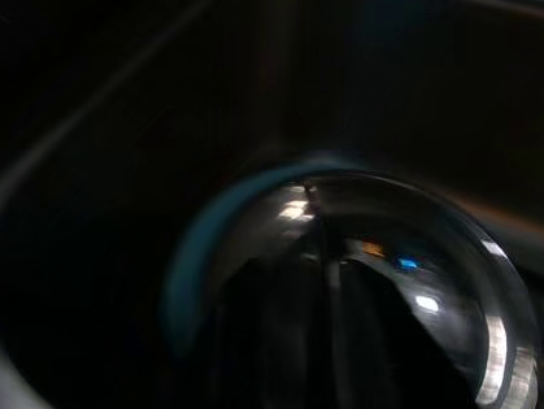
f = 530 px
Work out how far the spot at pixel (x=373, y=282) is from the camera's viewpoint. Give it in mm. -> about 98 millimetres
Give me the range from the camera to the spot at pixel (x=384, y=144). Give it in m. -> about 0.447 metres
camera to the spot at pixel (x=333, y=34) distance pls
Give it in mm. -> about 406 millimetres
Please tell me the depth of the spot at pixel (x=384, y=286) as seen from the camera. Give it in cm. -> about 9.7 centimetres
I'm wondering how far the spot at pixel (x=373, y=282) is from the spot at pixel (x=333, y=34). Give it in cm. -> about 34.1 centimetres
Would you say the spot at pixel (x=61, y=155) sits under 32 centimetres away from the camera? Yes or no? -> yes
